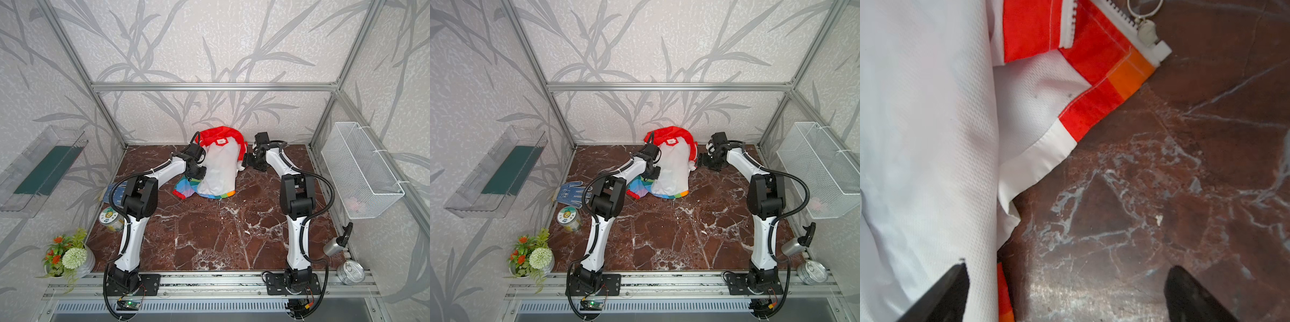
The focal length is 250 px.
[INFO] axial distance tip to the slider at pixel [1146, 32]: 91 millimeters
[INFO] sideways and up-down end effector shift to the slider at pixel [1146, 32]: right by 50 millimeters, up by 74 millimeters
